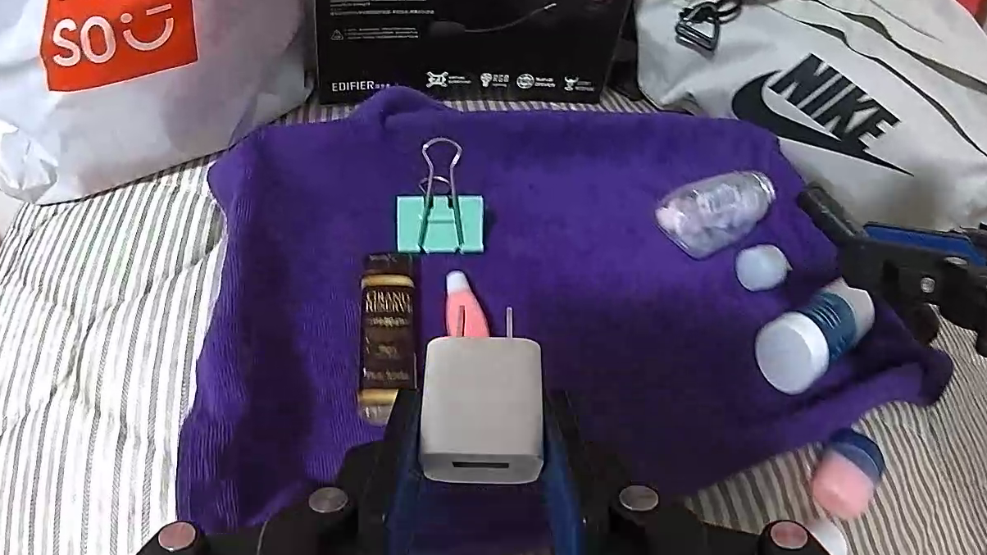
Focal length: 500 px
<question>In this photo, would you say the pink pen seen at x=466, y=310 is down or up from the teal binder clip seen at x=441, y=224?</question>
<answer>down</answer>
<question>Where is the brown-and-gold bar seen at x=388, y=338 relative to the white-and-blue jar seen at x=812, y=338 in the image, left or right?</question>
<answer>left</answer>
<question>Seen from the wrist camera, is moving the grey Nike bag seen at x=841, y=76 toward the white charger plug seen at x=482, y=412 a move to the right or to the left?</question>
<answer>left</answer>
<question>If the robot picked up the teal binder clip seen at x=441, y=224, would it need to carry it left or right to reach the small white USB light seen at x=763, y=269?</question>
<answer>right</answer>
